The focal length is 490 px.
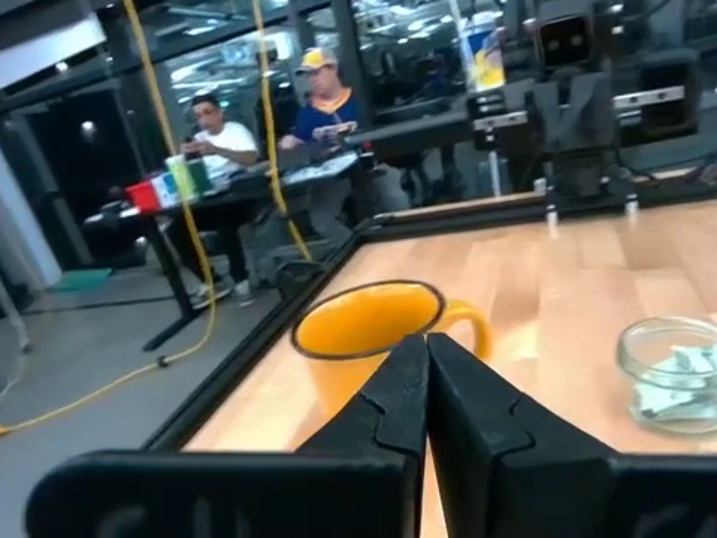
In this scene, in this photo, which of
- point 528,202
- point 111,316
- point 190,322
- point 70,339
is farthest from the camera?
point 111,316

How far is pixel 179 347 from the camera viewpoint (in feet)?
9.50

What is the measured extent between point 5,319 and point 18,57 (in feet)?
6.95

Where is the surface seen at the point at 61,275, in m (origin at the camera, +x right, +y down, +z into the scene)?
(-2.894, 0.067, 4.852)

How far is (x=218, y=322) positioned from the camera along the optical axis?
3.12 m

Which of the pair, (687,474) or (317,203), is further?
(317,203)

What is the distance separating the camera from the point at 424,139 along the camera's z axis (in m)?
1.12

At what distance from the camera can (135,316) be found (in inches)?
143.46

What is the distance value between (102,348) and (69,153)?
2.07 m

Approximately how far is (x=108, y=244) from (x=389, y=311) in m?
4.85

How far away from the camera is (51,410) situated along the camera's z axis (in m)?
2.57

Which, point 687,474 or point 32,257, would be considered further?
point 32,257

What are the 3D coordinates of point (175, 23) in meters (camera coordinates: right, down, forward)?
(-1.300, -1.754, 3.517)

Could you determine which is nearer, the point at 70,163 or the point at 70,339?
the point at 70,339

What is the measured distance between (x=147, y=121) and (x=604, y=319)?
4.23 metres

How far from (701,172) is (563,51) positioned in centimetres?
39.7

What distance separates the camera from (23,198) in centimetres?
456.4

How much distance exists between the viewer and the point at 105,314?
386.8 cm

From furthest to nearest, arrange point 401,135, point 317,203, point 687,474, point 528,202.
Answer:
point 317,203 > point 401,135 > point 528,202 > point 687,474

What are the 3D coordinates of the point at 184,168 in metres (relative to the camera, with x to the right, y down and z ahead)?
(-0.851, -0.495, 2.422)

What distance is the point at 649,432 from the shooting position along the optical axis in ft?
1.01

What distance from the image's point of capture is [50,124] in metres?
4.25

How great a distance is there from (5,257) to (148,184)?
2686 mm
